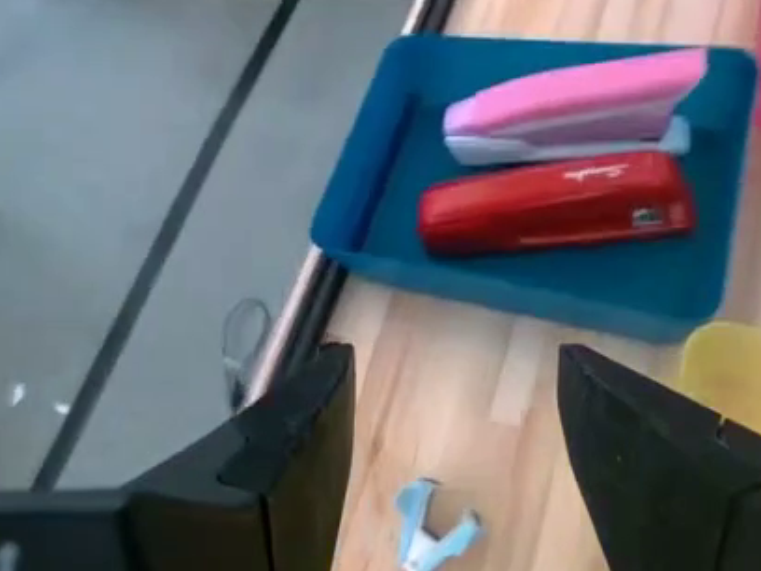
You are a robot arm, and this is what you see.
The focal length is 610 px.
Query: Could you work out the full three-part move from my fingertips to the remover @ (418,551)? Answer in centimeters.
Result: 0.3 to the left, then 21.9 down, then 17.9 forward
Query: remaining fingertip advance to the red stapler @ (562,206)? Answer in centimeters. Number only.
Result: 27.2
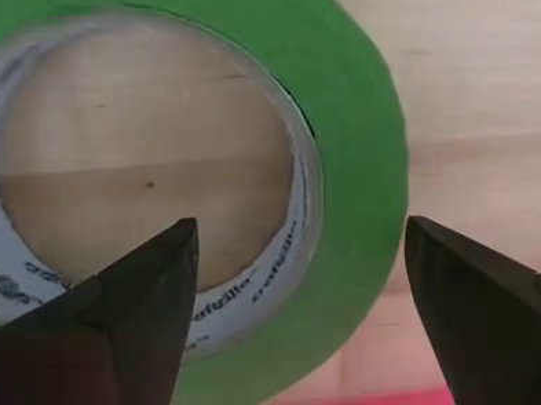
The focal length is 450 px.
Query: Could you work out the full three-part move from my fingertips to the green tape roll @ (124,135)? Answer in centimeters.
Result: 4.5 to the left, then 2.2 up, then 1.1 forward
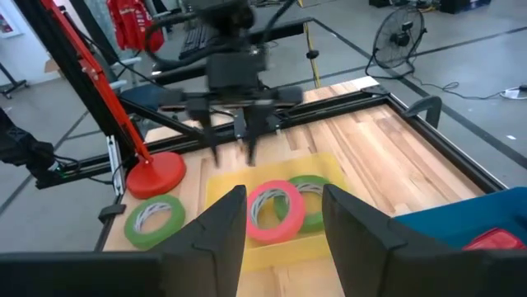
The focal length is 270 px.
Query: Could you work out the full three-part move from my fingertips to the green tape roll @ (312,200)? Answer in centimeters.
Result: 8.9 to the right, then 22.0 down, then 35.9 forward
